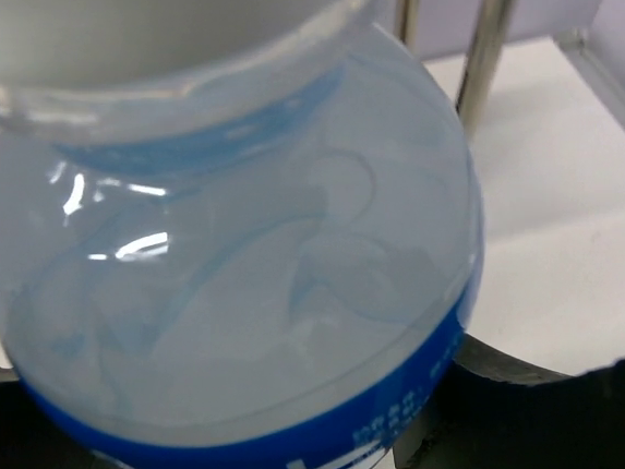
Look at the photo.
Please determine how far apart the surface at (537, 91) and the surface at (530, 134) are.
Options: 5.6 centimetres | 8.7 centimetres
8.7 centimetres
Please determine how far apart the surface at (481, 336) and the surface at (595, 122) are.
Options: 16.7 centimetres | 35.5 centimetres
35.5 centimetres
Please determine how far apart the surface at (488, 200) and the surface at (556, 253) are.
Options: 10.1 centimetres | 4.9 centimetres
10.1 centimetres
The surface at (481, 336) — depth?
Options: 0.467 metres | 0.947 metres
0.467 metres
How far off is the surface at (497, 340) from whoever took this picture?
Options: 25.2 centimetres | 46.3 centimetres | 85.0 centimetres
46.3 centimetres
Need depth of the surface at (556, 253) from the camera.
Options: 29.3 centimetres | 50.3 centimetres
50.3 centimetres
